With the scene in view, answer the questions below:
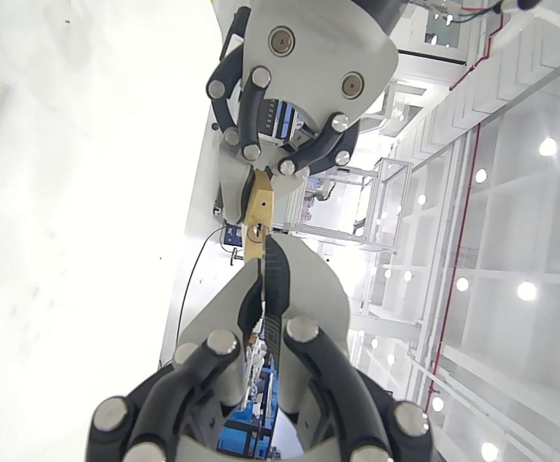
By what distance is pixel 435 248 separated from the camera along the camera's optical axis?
5805 mm

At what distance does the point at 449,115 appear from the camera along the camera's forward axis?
19.464 ft

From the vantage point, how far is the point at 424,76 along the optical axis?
618.3 centimetres

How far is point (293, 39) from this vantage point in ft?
0.454

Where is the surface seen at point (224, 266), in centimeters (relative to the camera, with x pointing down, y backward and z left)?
(52.3, -453.4, 78.8)

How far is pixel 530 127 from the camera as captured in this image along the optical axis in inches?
186.93

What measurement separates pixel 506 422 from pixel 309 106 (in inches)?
205.76

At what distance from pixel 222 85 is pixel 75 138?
0.190m

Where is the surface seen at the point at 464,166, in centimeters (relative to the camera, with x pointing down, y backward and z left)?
(-114.8, -579.2, -329.3)

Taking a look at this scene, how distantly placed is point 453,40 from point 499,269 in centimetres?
432.3

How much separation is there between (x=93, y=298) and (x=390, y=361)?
6926 millimetres

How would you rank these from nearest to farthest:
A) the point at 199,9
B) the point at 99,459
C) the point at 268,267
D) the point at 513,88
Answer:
the point at 99,459
the point at 268,267
the point at 199,9
the point at 513,88

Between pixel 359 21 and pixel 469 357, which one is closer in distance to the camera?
pixel 359 21

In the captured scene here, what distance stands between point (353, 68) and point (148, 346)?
1.617 ft

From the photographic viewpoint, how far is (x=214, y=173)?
3258 mm

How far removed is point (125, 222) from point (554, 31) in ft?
18.225

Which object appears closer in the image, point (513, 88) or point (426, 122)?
point (513, 88)

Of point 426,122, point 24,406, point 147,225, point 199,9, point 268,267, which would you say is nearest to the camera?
point 268,267

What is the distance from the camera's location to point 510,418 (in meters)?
3.770

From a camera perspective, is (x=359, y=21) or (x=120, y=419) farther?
(x=359, y=21)

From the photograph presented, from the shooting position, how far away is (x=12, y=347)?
0.215m

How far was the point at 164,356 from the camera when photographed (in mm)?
2564

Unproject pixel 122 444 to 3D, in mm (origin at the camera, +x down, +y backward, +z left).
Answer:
(46, -58, 34)
